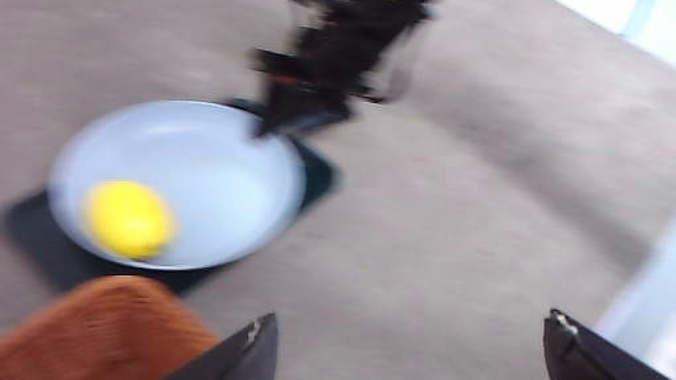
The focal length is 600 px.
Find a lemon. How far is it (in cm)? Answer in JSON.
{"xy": [127, 216], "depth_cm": 49.1}
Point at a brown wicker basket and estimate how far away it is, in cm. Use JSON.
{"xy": [118, 334], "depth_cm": 44.7}
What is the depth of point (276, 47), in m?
0.761
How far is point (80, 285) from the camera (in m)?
0.496
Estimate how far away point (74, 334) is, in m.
0.419
